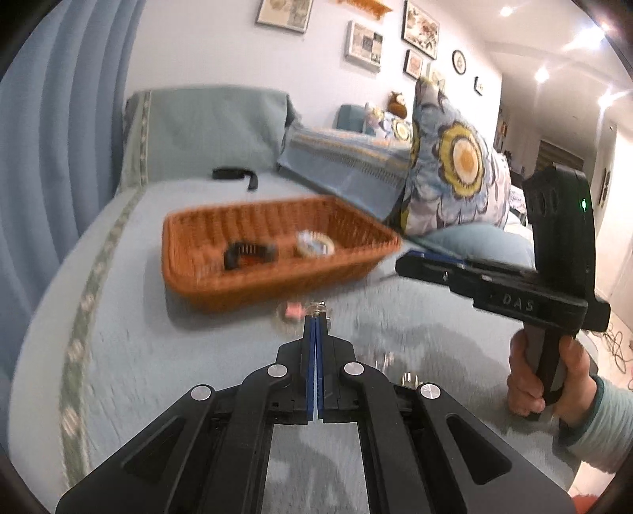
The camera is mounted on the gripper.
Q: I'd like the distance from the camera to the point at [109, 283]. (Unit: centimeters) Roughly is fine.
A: 25 centimeters
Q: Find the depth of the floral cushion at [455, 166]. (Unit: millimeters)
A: 444 millimeters
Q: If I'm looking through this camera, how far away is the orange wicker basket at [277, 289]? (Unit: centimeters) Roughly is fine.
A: 25 centimeters
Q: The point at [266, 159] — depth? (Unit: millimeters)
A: 1048 millimeters
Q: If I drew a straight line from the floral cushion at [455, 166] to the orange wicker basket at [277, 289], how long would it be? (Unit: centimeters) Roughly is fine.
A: 46 centimeters
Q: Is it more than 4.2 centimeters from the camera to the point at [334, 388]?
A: yes
